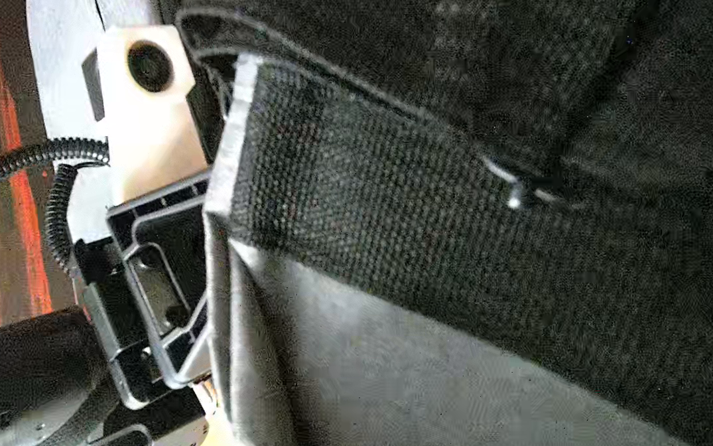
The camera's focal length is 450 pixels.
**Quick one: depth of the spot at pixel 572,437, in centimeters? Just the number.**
8.0

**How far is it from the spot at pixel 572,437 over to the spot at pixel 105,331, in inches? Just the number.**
6.2

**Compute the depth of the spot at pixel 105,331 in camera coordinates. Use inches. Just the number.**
6.4

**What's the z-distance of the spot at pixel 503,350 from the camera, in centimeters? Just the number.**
7.9

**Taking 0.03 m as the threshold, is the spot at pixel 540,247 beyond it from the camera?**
Yes.

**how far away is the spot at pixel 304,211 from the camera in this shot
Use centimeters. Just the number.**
8.0

